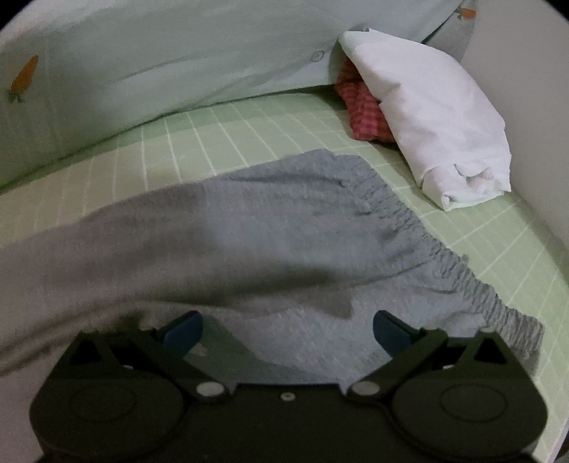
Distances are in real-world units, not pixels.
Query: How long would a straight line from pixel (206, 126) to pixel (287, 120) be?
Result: approximately 4.7 inches
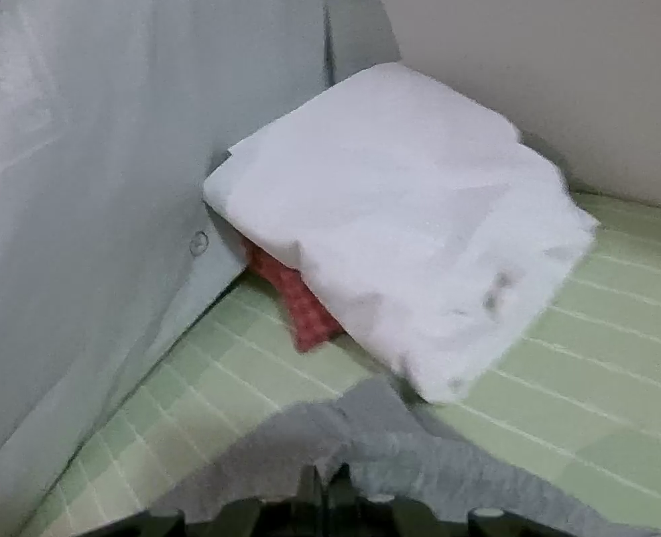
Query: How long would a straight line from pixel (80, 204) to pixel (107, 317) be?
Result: approximately 4.7 inches
